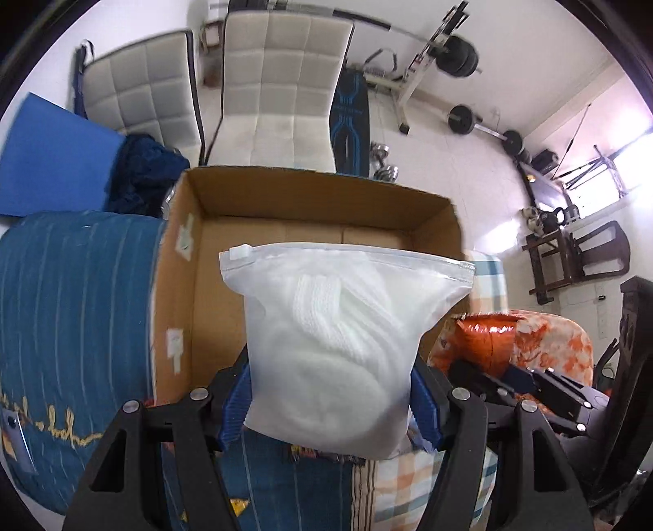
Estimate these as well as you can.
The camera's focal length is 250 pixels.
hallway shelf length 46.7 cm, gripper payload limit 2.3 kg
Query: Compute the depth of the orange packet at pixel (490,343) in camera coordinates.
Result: About 0.122 m.
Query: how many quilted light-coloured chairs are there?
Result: There are two quilted chairs.
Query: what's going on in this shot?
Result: A gripper is at a white zip bag in front of an open cardboard box, in a room with quilted chairs, blue fabric and gym weights behind.
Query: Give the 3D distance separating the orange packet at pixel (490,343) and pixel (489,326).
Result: About 0.012 m.
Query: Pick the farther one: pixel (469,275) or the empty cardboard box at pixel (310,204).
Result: The empty cardboard box at pixel (310,204).
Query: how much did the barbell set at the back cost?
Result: can't tell from the photo
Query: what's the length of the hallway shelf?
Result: 46.7 cm
